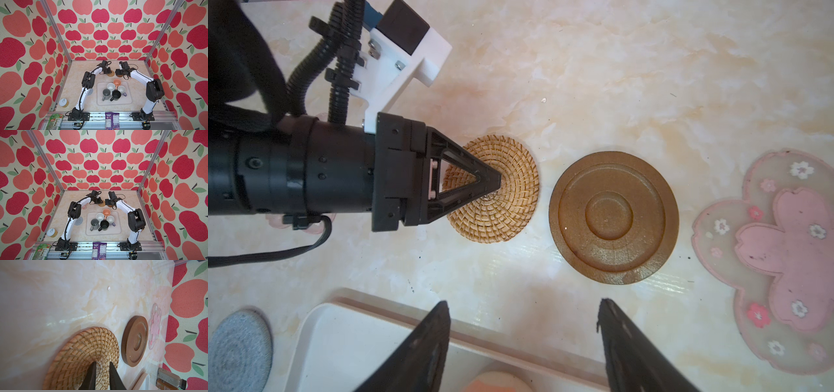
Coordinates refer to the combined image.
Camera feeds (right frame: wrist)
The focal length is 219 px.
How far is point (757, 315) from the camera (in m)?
0.168
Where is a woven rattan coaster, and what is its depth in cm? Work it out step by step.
Location: (506, 197)
Opposite edges: (484, 243), (508, 138)
Span in pixels = √((508 − 484)² + (243 − 138)²) = 108 px
Physical span ≈ 10.6 cm
Depth = focal length × physical span / span in pixels = 219 × 10.6 / 108 = 21.5 cm
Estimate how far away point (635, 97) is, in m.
0.221
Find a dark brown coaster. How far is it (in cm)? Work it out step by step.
Location: (612, 217)
Opposite edges: (549, 217), (678, 217)
Span in pixels = 678 − 549 = 129 px
Physical span ≈ 10.8 cm
Depth = focal length × physical span / span in pixels = 219 × 10.8 / 129 = 18.3 cm
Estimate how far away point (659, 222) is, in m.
0.187
